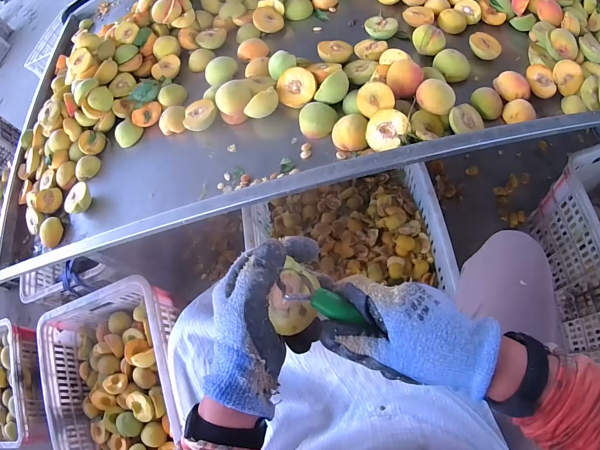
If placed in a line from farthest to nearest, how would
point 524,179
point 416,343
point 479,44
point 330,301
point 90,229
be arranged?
point 524,179, point 90,229, point 479,44, point 330,301, point 416,343

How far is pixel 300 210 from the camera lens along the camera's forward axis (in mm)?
800

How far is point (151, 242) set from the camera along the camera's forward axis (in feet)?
2.987

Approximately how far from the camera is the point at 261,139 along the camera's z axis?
0.575m

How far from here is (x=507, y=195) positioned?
0.863m

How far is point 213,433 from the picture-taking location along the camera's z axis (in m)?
0.232

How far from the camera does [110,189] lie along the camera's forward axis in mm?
618

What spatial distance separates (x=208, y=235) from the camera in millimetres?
988

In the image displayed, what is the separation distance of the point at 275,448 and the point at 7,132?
170.6 centimetres

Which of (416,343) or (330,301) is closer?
(416,343)

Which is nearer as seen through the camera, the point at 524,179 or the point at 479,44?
the point at 479,44

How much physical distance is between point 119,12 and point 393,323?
4.373 feet

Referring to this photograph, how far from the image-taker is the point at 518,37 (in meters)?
0.565

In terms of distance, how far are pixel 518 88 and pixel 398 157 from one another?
281 millimetres

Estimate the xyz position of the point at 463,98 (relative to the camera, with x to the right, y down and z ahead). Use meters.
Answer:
(0.278, -0.213, 0.520)

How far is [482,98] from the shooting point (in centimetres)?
49.4

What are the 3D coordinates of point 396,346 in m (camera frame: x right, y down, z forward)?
(0.068, 0.081, 0.225)

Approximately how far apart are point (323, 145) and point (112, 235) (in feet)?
1.183

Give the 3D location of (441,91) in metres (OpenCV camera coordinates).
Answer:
(0.214, -0.198, 0.469)

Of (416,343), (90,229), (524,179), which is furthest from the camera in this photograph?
(524,179)

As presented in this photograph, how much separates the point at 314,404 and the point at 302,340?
0.186m

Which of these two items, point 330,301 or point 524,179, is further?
point 524,179

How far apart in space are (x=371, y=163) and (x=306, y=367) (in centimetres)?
27.5
